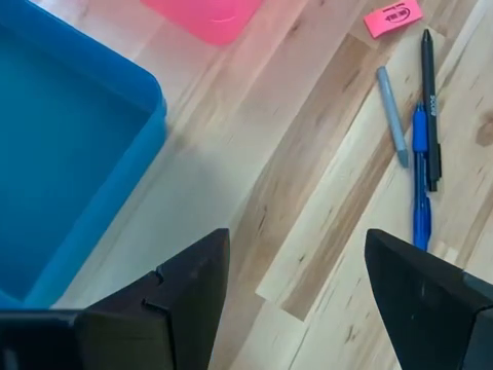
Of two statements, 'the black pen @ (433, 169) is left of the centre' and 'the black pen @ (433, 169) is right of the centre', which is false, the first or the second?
The first.

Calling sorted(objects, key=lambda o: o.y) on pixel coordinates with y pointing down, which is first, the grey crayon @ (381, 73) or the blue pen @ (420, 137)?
The grey crayon.

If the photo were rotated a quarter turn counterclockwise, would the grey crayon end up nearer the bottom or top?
Top.

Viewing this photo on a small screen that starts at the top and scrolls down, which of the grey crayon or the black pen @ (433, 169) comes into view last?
The black pen.

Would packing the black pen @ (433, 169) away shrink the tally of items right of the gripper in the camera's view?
Yes.

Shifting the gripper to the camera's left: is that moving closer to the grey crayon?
No.

